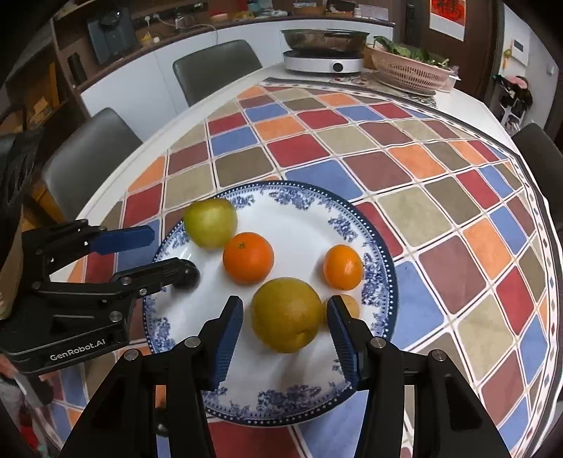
the orange @ 247,255 grip opening: 4.0 centimeters
